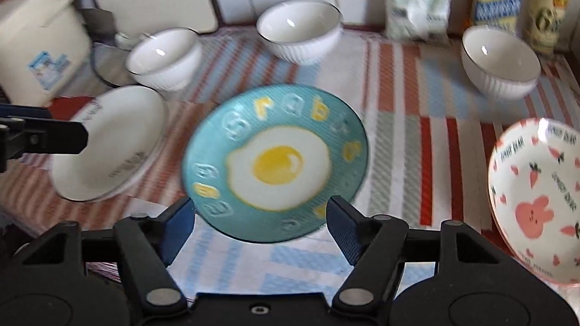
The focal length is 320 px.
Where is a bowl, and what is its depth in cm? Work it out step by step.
Location: (299, 31)
Edge pixels: (257, 32), (342, 32)
Size in the image = 342 − 257 = 85 px
Actual size ≈ 11.8 cm
Distance from the camera = focal length × actual size / size in the image = 320 × 11.8 / 85 = 44.4 cm
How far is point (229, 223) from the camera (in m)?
0.309
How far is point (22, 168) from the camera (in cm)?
45.8
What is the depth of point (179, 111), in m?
0.460
